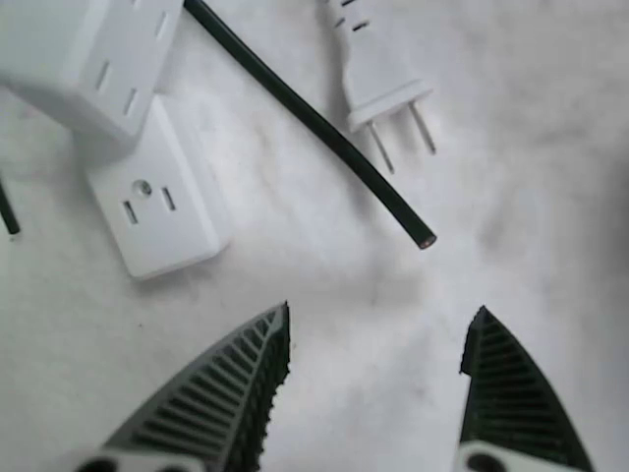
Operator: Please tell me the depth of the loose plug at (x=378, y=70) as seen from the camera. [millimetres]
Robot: 121 mm
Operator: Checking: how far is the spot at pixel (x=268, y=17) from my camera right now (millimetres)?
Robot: 131 mm
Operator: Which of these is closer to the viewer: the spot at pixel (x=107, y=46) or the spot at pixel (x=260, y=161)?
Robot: the spot at pixel (x=107, y=46)
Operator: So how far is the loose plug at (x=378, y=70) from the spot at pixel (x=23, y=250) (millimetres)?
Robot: 136 mm
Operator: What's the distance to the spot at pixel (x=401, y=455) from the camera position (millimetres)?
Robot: 152 mm
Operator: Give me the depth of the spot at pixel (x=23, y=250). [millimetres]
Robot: 157 mm
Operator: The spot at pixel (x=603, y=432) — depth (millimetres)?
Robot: 141 mm
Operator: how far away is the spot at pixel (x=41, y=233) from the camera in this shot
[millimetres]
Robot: 155 mm
